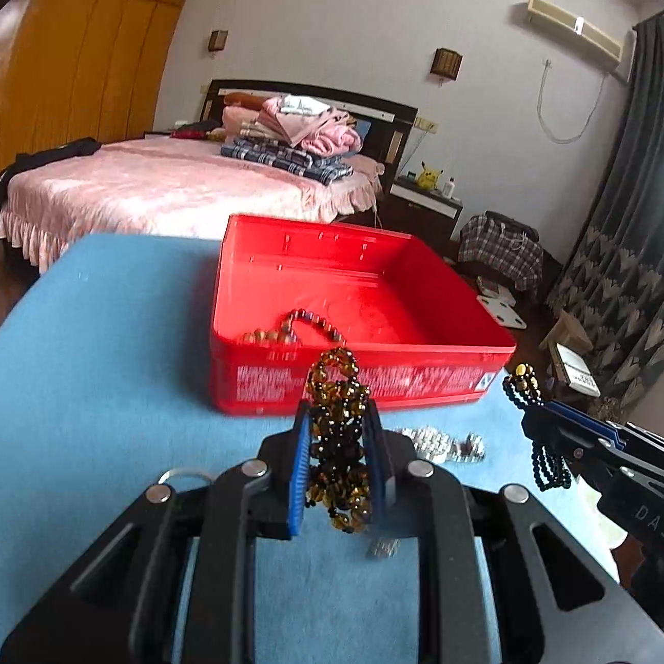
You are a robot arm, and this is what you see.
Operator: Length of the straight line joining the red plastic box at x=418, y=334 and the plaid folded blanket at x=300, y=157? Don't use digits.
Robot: One hundred eighteen centimetres.
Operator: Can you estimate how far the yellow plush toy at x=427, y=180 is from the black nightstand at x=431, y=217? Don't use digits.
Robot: Twenty-five centimetres.
